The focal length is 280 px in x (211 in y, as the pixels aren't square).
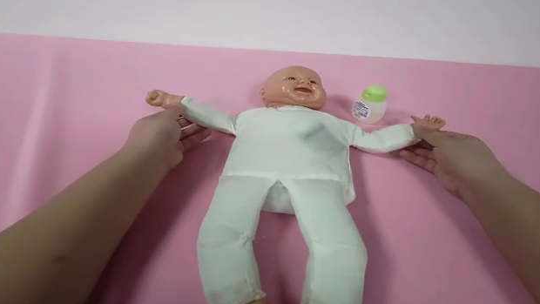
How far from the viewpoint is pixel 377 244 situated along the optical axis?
0.35 meters

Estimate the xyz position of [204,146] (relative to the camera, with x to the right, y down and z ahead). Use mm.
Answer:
(-100, -12, 439)

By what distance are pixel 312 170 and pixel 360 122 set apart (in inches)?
8.22

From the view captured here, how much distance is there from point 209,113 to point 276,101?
0.363 ft

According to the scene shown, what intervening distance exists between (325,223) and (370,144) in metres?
0.19

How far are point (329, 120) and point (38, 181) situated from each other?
1.352 ft

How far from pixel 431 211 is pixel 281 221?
7.11 inches

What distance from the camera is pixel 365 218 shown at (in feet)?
1.23

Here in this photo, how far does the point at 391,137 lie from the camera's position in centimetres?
41.2

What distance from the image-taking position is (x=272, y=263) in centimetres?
33.7

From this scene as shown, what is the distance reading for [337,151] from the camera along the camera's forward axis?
15.46 inches

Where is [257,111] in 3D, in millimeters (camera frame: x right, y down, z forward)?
(-20, -84, 443)

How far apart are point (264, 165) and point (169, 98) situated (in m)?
0.21

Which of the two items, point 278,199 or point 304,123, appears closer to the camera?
point 278,199

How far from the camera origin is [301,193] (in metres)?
0.32

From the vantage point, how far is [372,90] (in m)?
0.45

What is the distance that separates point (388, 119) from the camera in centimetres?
55.4

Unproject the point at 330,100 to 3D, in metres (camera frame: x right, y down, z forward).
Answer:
(0.121, -0.135, 0.544)

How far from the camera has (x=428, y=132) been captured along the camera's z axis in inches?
14.81
